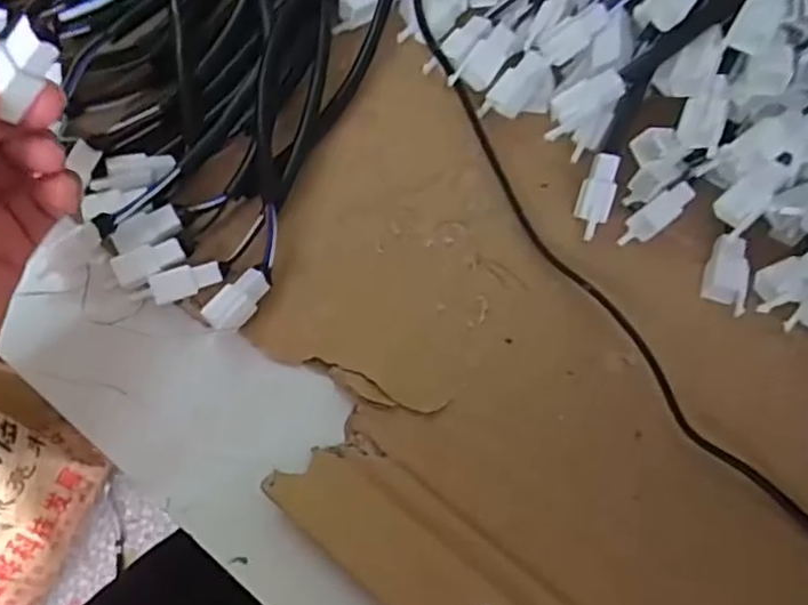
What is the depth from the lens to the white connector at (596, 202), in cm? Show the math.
Edges: (611, 154), (583, 239)
Physical size parallel to the image plane ≈ 4.2 cm
Size in the image = √((611 - 583)² + (239 - 154)²) = 89 px
Focal length ≈ 700 px
Distance = focal length × physical size / size in the image = 700 × 4.2 / 89 = 33.0 cm
